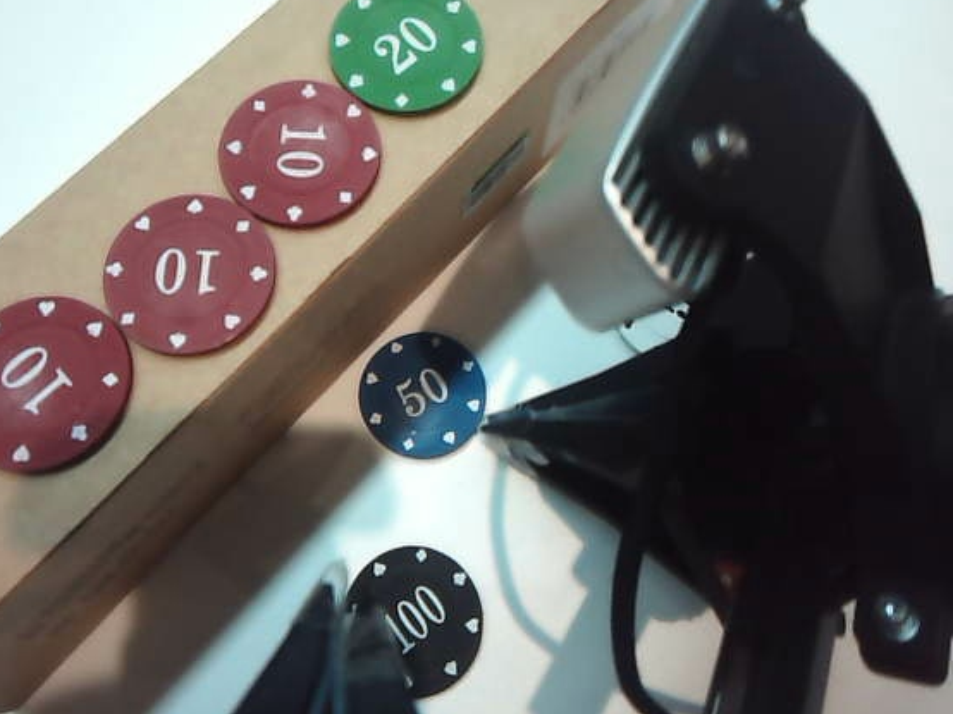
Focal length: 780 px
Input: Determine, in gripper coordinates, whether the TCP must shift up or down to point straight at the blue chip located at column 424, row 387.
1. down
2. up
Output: 1. down
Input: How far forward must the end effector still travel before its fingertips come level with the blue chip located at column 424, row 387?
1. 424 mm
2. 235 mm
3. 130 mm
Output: 3. 130 mm
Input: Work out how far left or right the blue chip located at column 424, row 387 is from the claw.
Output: Right: 10 mm.
